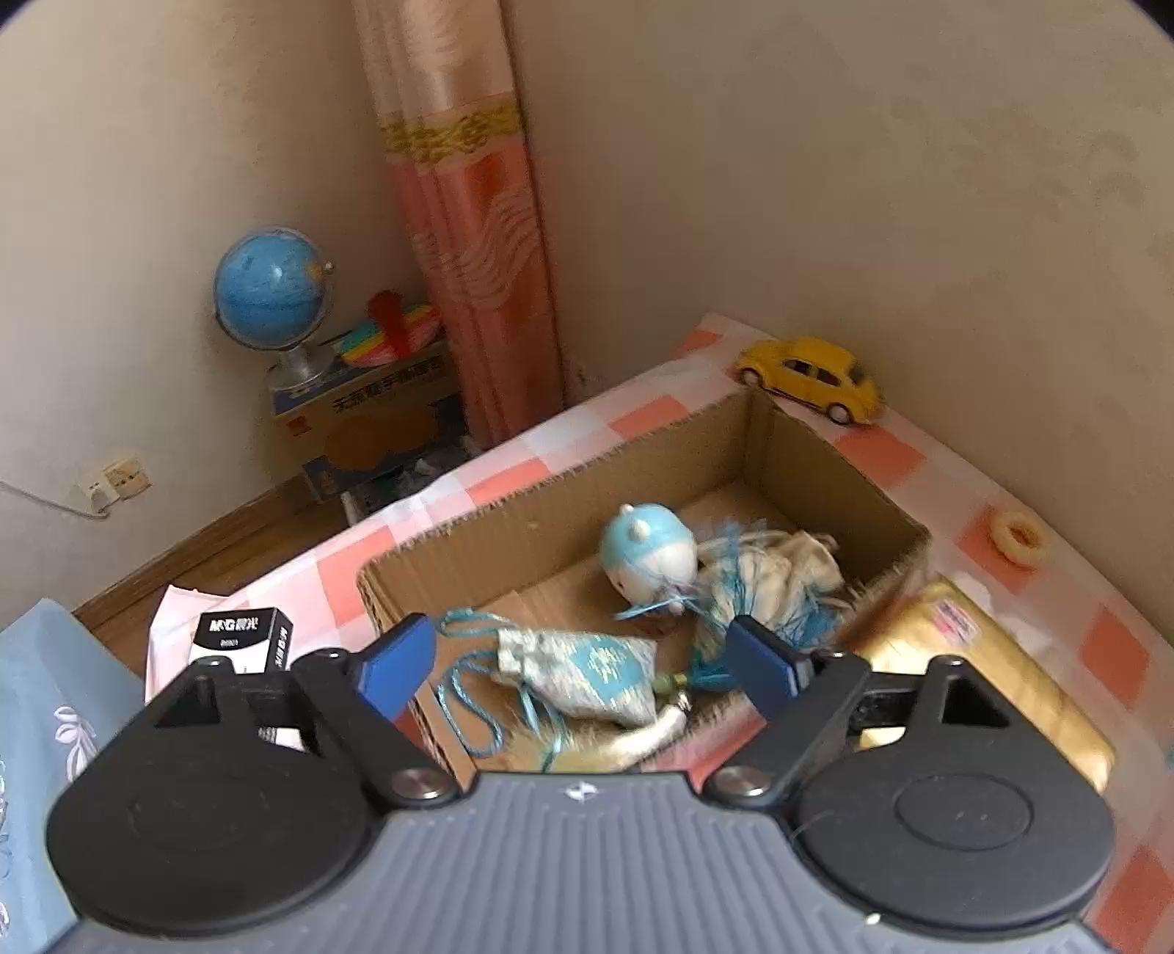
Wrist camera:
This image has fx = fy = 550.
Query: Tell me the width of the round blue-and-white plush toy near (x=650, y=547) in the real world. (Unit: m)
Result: Somewhere near 0.047 metres.
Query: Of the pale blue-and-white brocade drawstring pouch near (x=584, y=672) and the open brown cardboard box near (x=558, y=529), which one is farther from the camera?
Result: The open brown cardboard box is farther.
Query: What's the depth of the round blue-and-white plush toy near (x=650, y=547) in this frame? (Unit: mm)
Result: I'd say 250 millimetres.
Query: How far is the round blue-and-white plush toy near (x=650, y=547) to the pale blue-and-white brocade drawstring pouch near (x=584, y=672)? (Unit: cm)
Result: Just about 6.4 centimetres.
